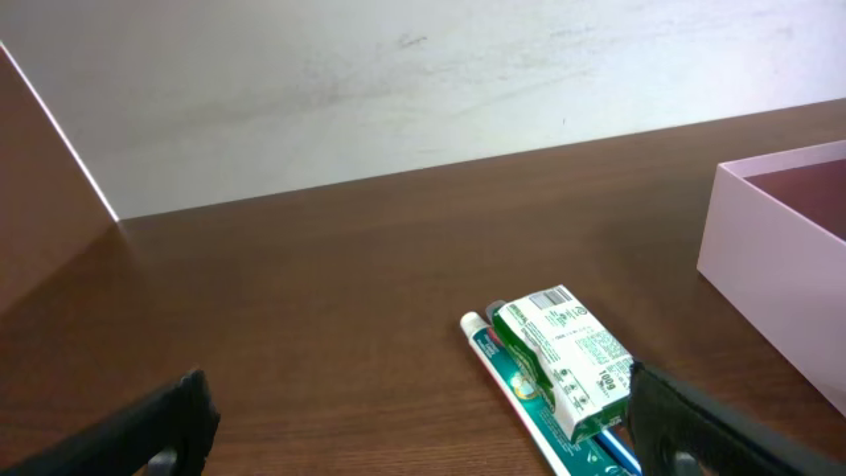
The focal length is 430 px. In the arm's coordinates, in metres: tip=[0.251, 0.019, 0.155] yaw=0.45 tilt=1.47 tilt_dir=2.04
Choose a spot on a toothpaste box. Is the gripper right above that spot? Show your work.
Toothpaste box: pixel (574, 361)
Where the gripper would land: below the picture
Error right in the picture: about 0.064 m
Error up in the picture: about 0.105 m
Picture right, in the arm's axes = (cos(yaw), sin(yaw)) = (cos(0.45), sin(0.45)) = (0.900, 0.435)
Picture up, in the arm's axes = (-sin(yaw), cos(yaw)) = (-0.435, 0.900)
Move = error right * picture right + error up * picture up = 0.064 * (0.900, 0.435) + 0.105 * (-0.435, 0.900) = (0.012, 0.122) m
Target = tip + move = (0.251, 0.019) + (0.012, 0.122) = (0.263, 0.141) m
Distance to move = sqrt(0.012^2 + 0.122^2) = 0.123 m
Lined up (within 0.02 m)? 0.123 >= 0.02, so no
